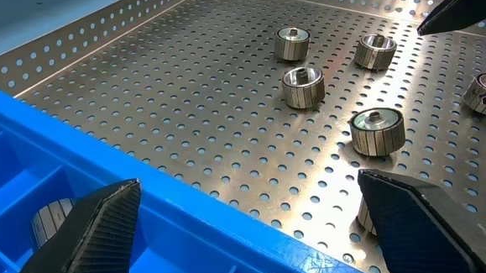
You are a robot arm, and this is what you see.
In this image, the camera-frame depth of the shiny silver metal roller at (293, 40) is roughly 33.5 cm.
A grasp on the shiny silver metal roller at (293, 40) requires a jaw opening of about 3.5 cm.
